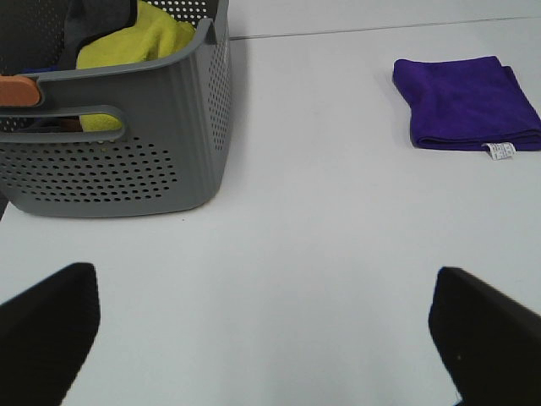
Sideways, where's the yellow cloth seen at (139,38) compared to the fingertips (cm)? Tell me briefly. Answer: Something like 12.5 cm left.
Where does the yellow cloth seen at (139,38) lie vertically with respect to the gripper's line of approach, according to the wrist camera (cm)? Answer in a sentence. Answer: I'd say 6.0 cm up.
